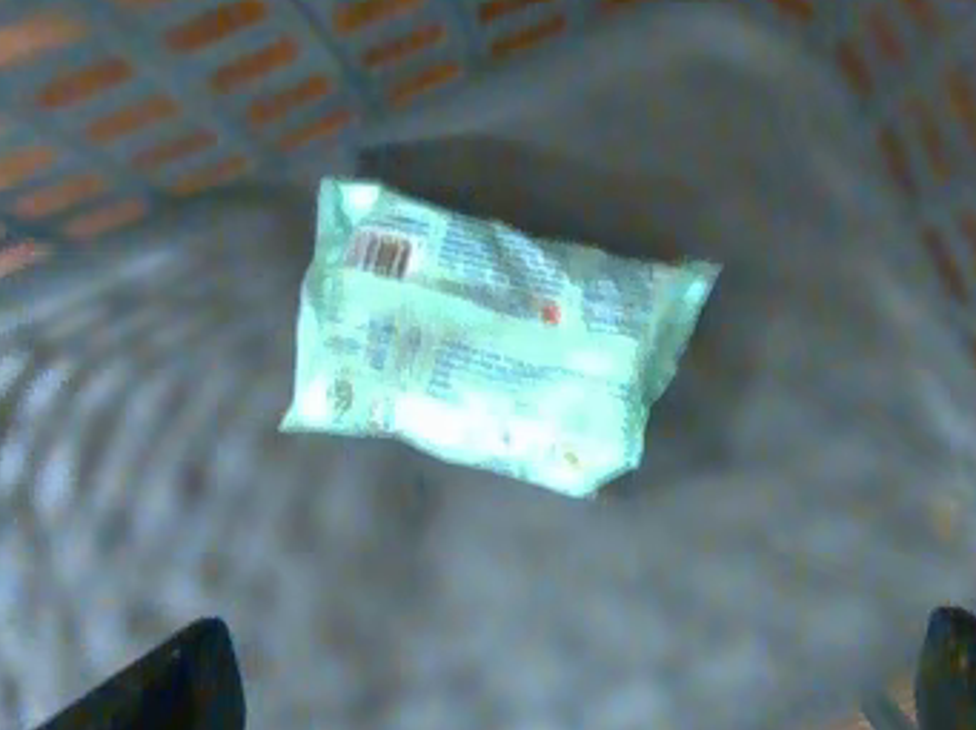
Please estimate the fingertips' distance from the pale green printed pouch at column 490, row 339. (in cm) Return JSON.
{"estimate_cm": 18.9}
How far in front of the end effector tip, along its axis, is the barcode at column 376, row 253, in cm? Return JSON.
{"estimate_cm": 19.8}
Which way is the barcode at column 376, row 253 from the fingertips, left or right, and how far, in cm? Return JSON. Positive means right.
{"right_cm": -6.5}
